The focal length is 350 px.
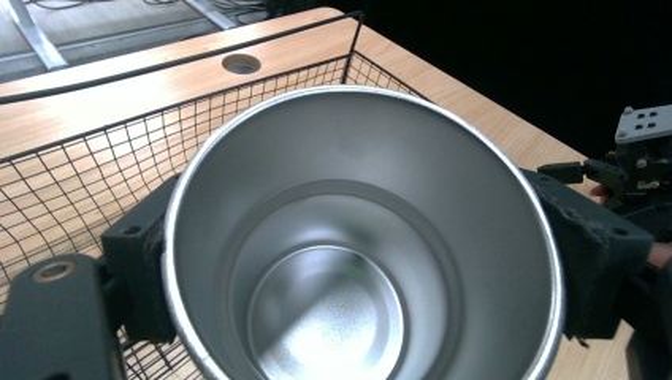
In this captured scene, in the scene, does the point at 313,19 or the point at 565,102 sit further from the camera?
the point at 565,102

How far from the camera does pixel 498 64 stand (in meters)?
0.93

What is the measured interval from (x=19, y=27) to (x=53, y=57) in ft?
0.98

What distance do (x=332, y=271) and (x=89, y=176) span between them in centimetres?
29.0

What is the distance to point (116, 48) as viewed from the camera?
1.56 m

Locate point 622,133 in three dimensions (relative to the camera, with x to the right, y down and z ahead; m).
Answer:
(0.218, -0.043, 0.261)

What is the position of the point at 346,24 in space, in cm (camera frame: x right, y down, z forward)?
(1.7, -28.1, 58.0)

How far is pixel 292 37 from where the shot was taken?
52.2 centimetres

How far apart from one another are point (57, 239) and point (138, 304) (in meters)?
0.26

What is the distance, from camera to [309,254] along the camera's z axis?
0.369 ft

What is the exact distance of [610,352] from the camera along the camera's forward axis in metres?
0.28

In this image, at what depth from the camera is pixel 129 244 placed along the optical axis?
64 mm

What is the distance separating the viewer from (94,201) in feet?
0.92

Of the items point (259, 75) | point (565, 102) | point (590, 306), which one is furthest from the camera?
point (565, 102)

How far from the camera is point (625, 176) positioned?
0.30 meters

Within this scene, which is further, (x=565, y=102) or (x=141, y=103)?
(x=565, y=102)

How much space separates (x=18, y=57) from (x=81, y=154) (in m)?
1.61
